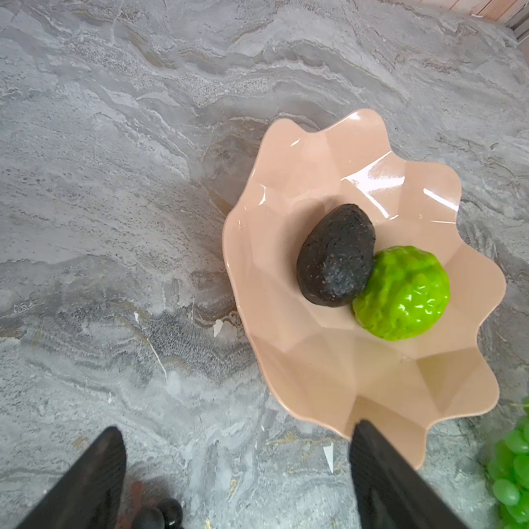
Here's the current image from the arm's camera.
**Question:** Is more or less of the bright green knobbly round fruit at <401, 302> found on the photo's right half than on its left half?
**Answer:** more

**Question:** If someone looks at this photo as it is, which side, left or right, should they search for the bright green knobbly round fruit at <401, 302>?
**Answer:** right

